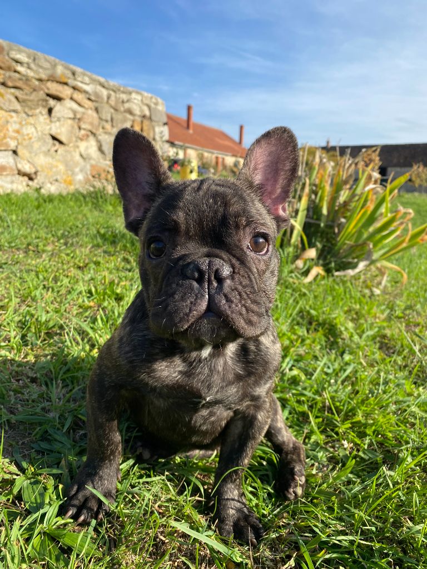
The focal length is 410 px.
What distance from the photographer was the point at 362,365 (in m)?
3.82

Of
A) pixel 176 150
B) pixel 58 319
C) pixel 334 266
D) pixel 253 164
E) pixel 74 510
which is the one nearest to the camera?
pixel 74 510

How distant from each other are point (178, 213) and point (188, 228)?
0.31 ft

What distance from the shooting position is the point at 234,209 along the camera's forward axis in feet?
7.14

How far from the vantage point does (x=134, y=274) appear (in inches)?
191

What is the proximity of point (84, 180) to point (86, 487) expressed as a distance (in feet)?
31.1

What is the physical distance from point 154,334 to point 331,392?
171 cm

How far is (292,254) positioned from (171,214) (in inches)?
154

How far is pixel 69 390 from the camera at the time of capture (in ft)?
9.41

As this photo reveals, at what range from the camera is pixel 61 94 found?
9328 millimetres

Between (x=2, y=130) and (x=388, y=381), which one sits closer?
(x=388, y=381)

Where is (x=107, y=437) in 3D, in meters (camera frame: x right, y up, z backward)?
(-0.55, -0.80, -2.12)

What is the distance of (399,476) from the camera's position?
7.91 ft

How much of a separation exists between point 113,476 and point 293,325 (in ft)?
8.61

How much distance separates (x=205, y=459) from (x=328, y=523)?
85 cm

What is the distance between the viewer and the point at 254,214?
91.0 inches

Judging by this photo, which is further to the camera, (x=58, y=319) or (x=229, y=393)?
(x=58, y=319)

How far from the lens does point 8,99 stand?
844 cm

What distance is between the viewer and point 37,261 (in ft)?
15.8

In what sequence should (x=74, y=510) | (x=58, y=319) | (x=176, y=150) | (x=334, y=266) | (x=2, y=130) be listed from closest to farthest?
(x=74, y=510)
(x=58, y=319)
(x=334, y=266)
(x=2, y=130)
(x=176, y=150)

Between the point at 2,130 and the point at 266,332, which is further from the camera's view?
the point at 2,130

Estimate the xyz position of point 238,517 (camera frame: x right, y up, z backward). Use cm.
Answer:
(14, -126, -220)

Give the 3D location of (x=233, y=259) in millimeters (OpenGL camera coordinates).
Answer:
(100, 129, -2062)
